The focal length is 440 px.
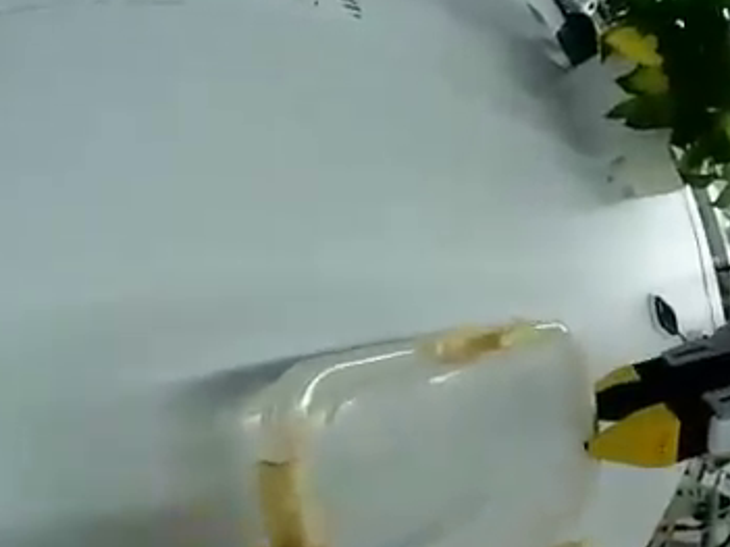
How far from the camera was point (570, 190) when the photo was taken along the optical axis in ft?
1.472

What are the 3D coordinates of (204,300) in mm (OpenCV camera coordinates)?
(-69, 10, 181)

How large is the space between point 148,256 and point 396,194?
15.4cm

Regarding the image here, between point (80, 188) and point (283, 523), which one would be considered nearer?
point (283, 523)

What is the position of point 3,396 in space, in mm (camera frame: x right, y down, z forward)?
(-136, 39, 119)

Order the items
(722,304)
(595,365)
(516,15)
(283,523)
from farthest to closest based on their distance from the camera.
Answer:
(722,304) → (516,15) → (595,365) → (283,523)

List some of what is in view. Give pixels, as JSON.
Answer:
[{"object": "green potted plant", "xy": [689, 67]}, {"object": "clear plastic food container", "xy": [435, 439]}]

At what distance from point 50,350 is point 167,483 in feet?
0.233

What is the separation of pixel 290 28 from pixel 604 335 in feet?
1.313

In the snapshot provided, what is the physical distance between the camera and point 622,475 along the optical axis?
378 mm

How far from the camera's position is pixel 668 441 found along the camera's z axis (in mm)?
161

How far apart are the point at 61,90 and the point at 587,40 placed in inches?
26.66

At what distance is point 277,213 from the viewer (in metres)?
0.216

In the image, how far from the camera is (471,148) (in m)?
0.340

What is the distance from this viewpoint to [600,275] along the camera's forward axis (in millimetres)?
438

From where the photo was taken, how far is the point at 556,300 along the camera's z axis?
1.170 ft

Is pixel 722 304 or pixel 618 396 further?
pixel 722 304

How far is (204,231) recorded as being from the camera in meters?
0.190
